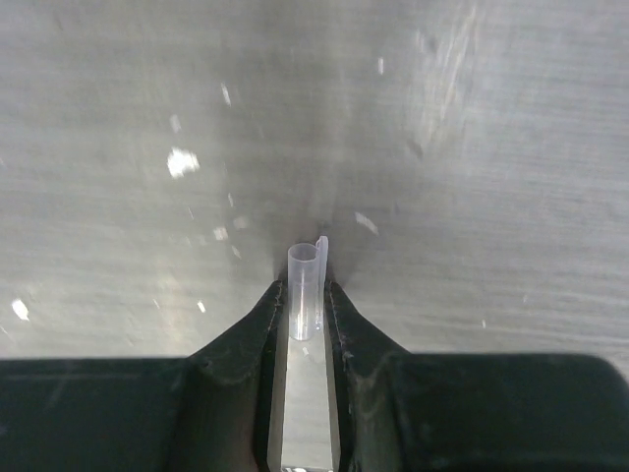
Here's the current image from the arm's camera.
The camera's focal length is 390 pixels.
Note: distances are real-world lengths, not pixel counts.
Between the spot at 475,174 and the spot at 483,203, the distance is 1 centimeter.
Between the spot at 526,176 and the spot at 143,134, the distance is 12 centimeters.
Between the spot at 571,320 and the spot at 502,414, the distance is 16 centimeters.
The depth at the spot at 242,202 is 13 centimeters.
